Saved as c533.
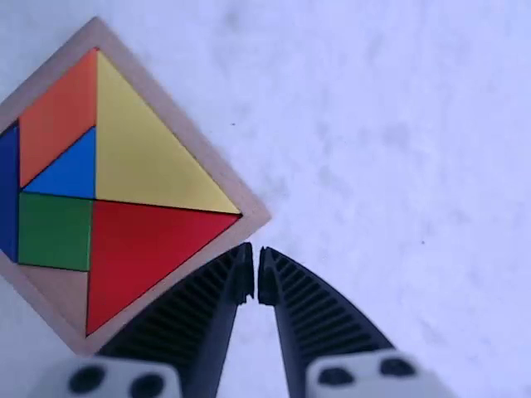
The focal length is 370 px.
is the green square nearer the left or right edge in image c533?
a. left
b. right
a
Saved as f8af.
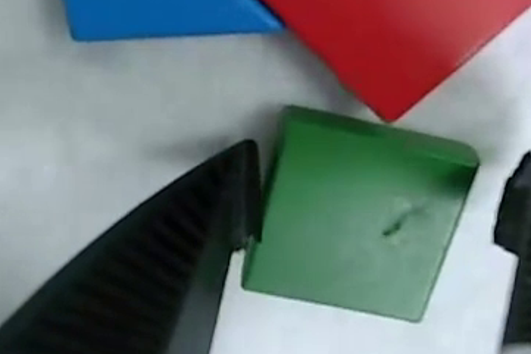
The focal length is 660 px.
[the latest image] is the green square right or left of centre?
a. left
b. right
b
